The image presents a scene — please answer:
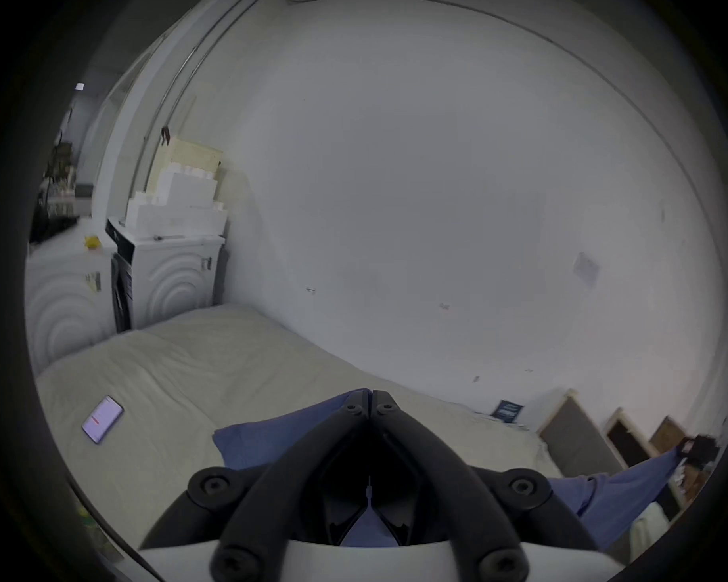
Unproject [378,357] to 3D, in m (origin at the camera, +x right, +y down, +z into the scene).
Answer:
(0.072, 0.342, 1.127)

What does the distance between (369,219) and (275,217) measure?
53.3 centimetres

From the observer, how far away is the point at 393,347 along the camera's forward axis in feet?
3.609

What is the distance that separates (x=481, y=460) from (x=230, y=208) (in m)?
1.884

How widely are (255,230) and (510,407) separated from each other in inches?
70.83

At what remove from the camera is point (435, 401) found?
102.0cm

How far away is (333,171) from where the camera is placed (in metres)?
1.030

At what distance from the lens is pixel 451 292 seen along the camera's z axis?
99.6 cm

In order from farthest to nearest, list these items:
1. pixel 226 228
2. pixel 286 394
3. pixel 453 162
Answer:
1. pixel 226 228
2. pixel 453 162
3. pixel 286 394

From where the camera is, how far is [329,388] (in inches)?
34.56

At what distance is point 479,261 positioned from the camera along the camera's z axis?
941 mm

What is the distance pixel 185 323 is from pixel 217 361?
0.939 feet

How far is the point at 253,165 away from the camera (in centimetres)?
113.2

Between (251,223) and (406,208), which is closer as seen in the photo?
(406,208)

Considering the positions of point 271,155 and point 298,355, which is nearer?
point 298,355

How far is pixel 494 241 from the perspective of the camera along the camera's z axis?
0.909 meters

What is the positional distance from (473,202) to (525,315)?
605 mm

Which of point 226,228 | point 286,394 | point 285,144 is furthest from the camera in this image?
point 226,228

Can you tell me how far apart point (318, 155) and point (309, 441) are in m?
1.256

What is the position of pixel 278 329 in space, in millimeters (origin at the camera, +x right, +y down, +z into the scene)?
(-467, 206, 1161)

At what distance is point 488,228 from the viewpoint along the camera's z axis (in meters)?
0.907

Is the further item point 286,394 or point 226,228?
point 226,228

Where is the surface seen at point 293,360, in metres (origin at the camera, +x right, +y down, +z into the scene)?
(-0.321, 0.316, 0.961)
